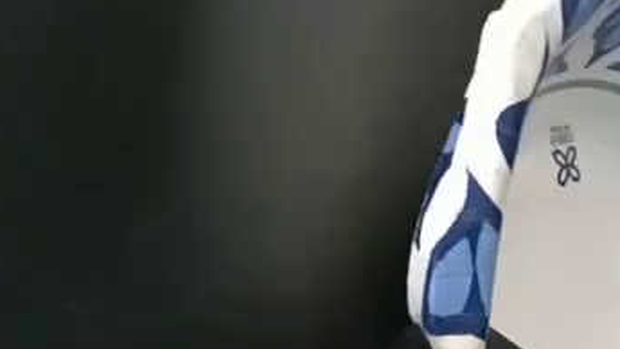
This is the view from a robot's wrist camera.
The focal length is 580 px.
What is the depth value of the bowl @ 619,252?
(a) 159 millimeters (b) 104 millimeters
a
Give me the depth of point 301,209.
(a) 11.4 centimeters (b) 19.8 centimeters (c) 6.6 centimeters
b
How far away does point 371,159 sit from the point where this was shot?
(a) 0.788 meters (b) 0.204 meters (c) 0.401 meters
b
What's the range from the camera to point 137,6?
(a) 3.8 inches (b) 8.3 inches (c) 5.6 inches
b
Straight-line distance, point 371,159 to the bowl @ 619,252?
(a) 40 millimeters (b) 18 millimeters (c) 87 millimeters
c
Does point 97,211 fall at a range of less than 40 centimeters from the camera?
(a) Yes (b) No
a
